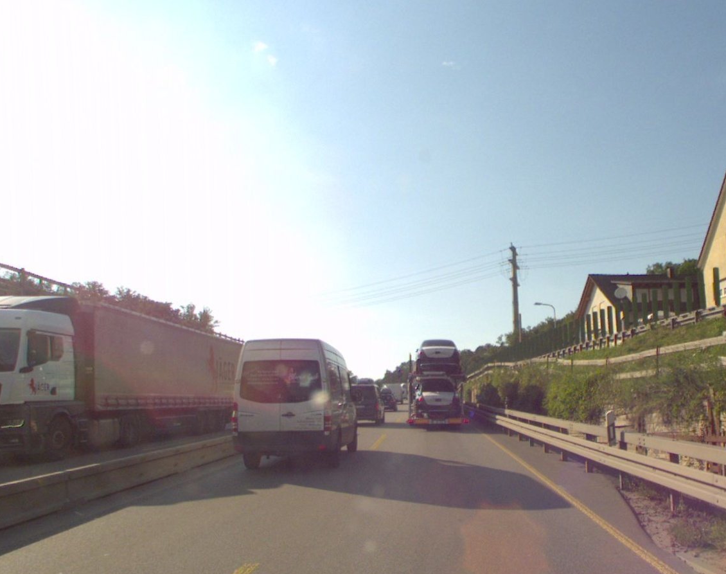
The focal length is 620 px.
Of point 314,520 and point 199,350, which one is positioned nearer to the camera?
point 314,520

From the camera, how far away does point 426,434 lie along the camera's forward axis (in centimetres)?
2325

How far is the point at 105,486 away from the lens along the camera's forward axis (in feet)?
31.7

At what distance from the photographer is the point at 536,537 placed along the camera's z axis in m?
6.07

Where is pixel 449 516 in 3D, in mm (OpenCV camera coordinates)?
(1082, 2814, 7365)

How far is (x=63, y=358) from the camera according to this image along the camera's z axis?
1580 centimetres

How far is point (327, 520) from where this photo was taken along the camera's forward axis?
727cm

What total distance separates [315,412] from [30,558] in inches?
230

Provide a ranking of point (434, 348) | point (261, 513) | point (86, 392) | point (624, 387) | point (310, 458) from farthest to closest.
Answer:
point (434, 348) > point (86, 392) > point (624, 387) > point (310, 458) > point (261, 513)

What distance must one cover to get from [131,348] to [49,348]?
4395 mm

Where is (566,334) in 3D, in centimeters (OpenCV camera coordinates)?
(1014, 232, 3008)

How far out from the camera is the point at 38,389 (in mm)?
14682

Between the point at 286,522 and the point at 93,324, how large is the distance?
11865 mm

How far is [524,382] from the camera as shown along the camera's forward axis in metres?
25.9

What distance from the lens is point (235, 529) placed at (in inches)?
272

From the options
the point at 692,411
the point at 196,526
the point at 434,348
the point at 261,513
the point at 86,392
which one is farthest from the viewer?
the point at 434,348

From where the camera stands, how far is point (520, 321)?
240ft

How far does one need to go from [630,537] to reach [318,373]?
262 inches

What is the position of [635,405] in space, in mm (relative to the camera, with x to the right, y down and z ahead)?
(5720, 2427, 12361)

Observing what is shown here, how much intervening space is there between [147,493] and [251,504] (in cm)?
227

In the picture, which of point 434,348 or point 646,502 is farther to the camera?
point 434,348

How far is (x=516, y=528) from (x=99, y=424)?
13.8 metres

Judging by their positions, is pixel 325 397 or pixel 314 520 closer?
pixel 314 520
